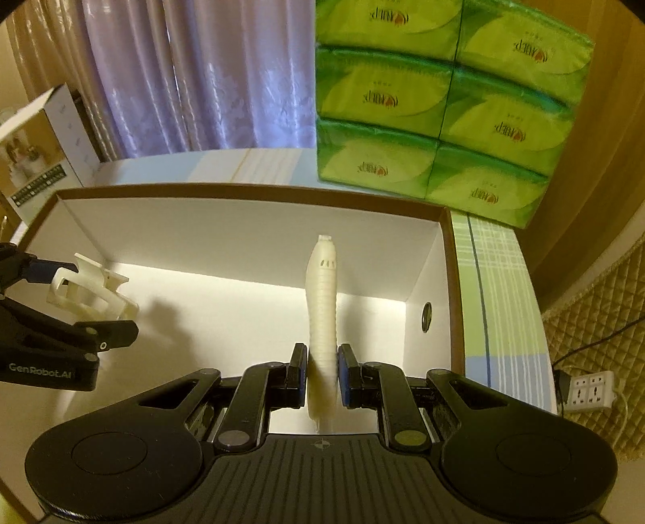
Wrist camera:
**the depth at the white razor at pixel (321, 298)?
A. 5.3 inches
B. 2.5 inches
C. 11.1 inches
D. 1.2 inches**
A

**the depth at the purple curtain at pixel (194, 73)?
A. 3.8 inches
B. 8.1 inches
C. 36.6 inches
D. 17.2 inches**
C

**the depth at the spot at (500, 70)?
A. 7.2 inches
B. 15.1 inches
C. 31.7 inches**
A

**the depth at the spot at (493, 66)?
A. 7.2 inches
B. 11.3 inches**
A

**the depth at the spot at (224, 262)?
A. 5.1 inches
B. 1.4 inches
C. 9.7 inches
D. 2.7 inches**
C

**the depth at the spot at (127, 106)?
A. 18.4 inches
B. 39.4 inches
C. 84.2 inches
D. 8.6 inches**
B

